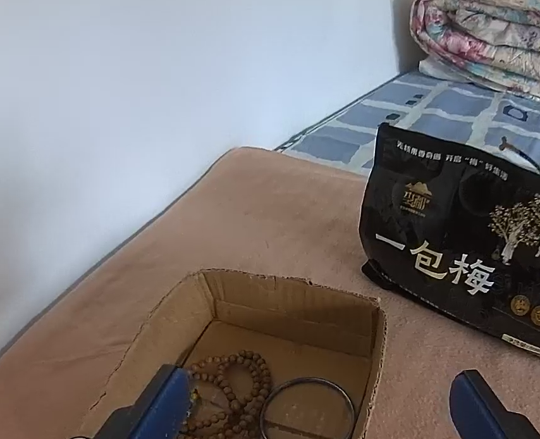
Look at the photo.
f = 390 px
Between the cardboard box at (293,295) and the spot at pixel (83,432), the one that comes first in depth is the spot at pixel (83,432).
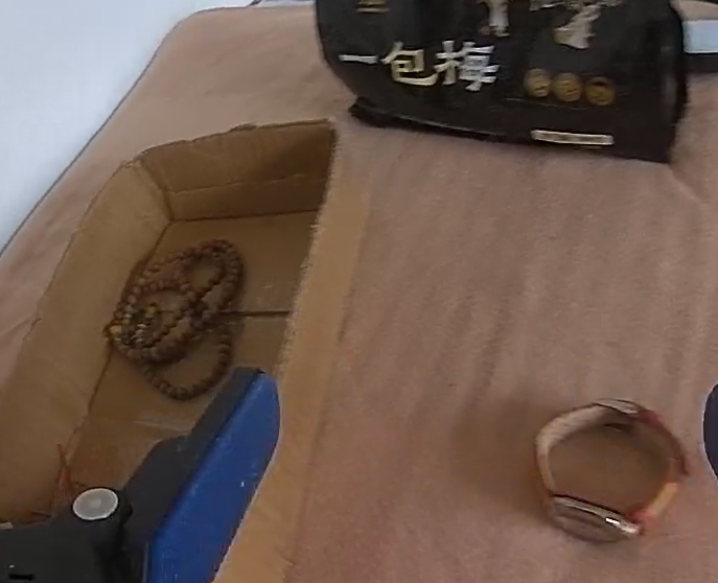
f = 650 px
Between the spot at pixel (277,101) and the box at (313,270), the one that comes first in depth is the box at (313,270).
